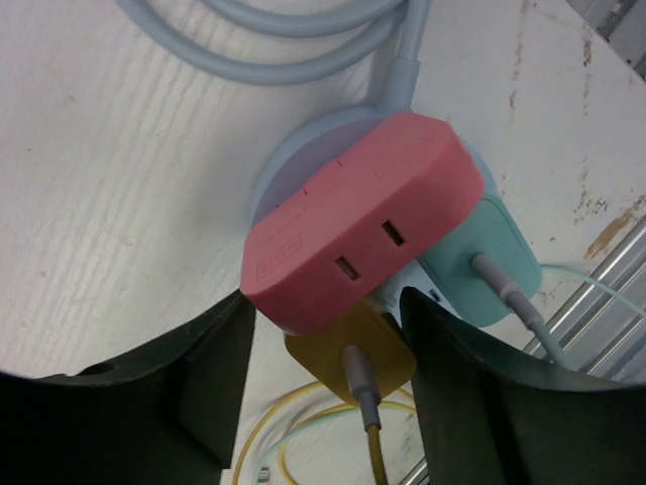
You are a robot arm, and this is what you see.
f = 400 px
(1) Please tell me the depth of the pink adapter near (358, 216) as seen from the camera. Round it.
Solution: 10 centimetres
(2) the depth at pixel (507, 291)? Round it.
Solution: 12 centimetres
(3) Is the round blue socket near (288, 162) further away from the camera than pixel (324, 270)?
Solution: yes
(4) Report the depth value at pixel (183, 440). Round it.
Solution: 8 centimetres
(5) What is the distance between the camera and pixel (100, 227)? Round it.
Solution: 16 centimetres
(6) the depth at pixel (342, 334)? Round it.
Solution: 12 centimetres
